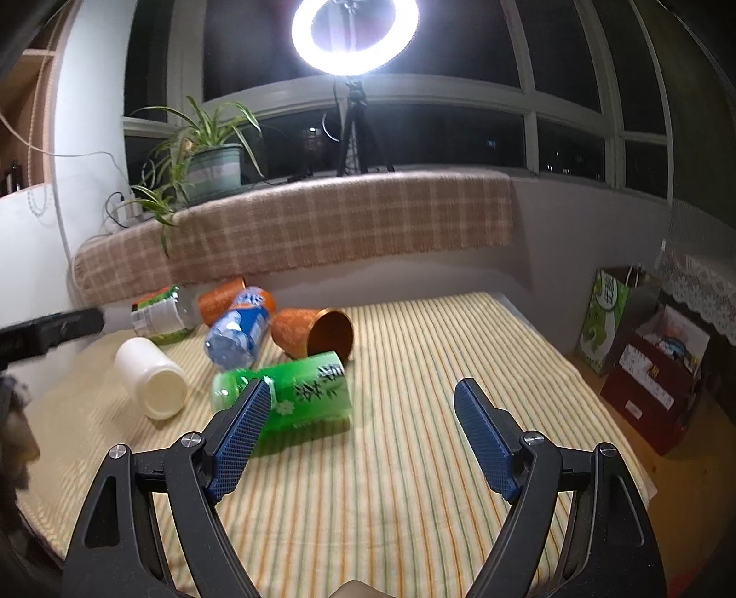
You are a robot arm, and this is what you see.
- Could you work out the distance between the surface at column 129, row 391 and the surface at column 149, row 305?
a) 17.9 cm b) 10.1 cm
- a) 17.9 cm
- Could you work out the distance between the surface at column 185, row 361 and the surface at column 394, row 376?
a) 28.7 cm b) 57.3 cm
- a) 28.7 cm
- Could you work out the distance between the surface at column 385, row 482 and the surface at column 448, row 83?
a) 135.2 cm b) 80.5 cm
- a) 135.2 cm
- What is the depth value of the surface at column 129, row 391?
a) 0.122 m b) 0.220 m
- b) 0.220 m
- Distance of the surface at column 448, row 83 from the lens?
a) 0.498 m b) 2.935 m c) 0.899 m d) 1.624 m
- c) 0.899 m
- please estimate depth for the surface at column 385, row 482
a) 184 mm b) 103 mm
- a) 184 mm
